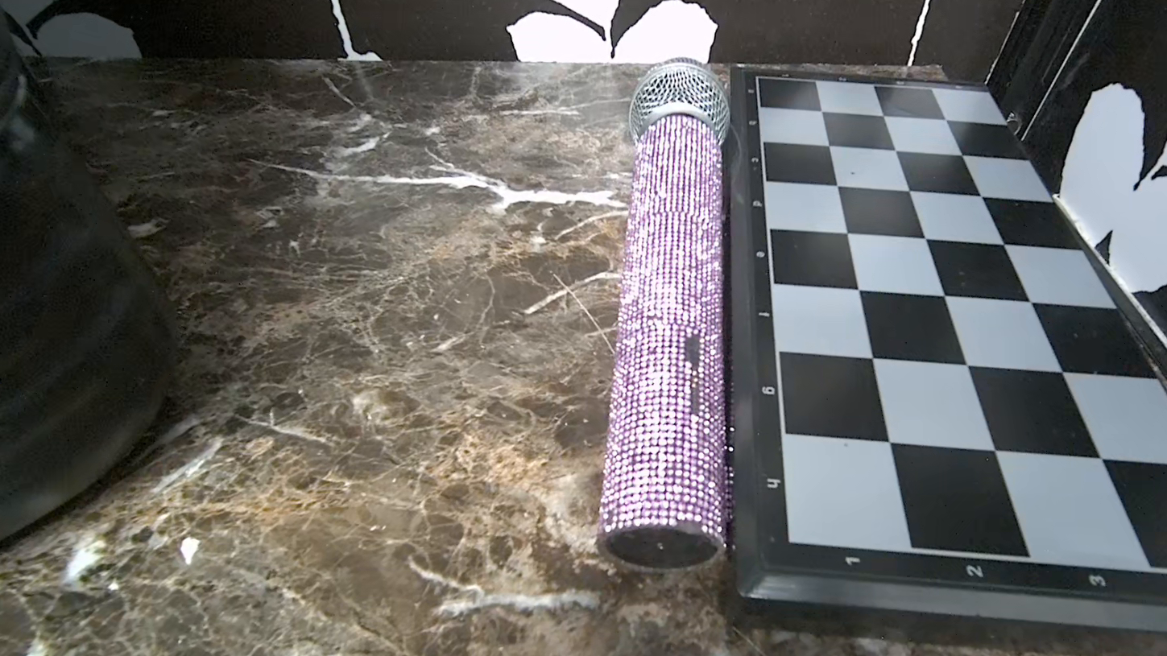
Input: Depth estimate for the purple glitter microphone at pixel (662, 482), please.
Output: About 5.8 in.
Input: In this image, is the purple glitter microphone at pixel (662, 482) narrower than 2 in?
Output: Yes.
